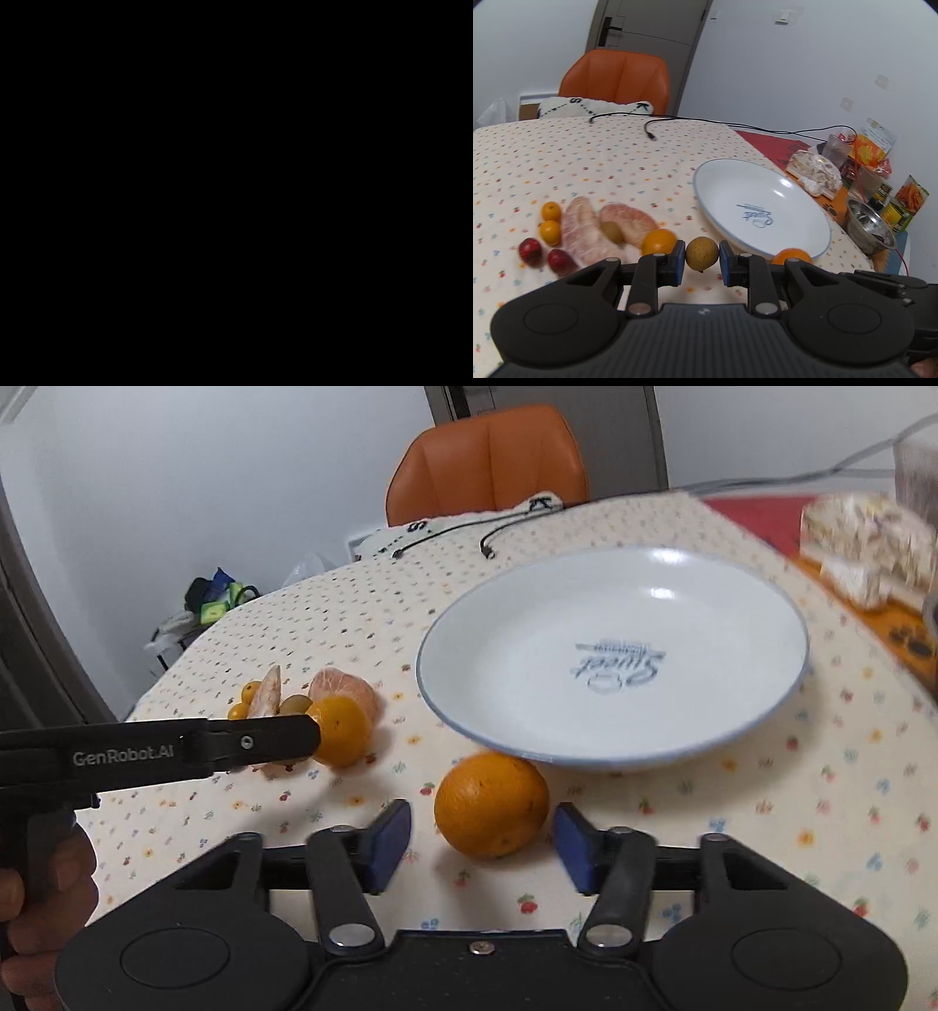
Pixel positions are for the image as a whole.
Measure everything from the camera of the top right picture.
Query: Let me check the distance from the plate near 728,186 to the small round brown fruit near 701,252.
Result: Approximately 20.5 cm.
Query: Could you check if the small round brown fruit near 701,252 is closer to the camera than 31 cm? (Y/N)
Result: Y.
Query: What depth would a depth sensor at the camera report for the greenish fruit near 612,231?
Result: Approximately 18.6 cm.
